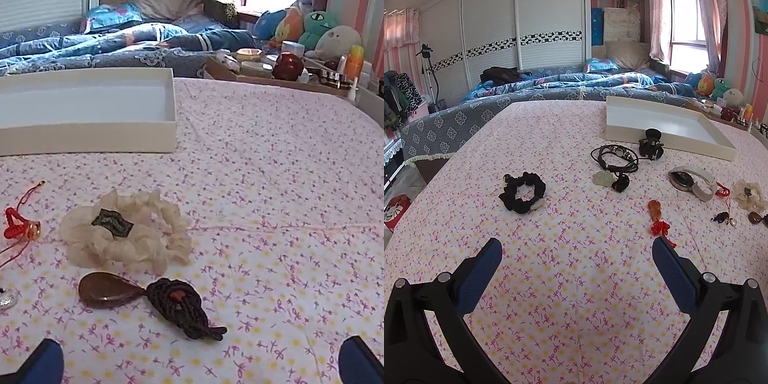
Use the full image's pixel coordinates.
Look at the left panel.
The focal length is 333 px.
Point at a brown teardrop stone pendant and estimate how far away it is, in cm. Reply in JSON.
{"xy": [107, 290], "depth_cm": 18.7}
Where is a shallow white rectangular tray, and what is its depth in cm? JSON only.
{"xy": [69, 139], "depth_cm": 30.1}
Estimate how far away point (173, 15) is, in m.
2.06
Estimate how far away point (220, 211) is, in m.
0.26
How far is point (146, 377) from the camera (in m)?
0.15
